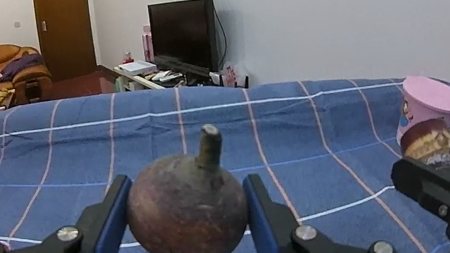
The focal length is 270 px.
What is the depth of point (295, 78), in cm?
126.3
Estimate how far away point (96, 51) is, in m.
4.275
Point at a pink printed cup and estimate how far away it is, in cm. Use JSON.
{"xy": [420, 108], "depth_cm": 23.6}
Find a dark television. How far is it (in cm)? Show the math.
Position in the image: (183, 30)
Edge pixels: (180, 0), (187, 72)
Size in the image = sqrt((187 - 180)**2 + (72 - 0)**2) = 72 px
Physical size ~ 48.0 cm
Depth = focal length * physical size / size in the image = 270 * 48.0 / 72 = 180.0 cm
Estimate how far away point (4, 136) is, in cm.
34.0
